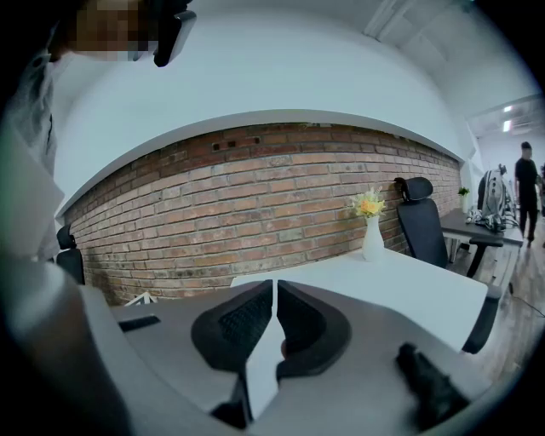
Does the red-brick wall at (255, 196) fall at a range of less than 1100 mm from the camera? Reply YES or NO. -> YES
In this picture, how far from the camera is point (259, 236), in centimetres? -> 58.3 cm
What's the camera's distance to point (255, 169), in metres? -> 0.563 m
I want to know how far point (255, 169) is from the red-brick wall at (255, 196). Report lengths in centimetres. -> 12.2 cm
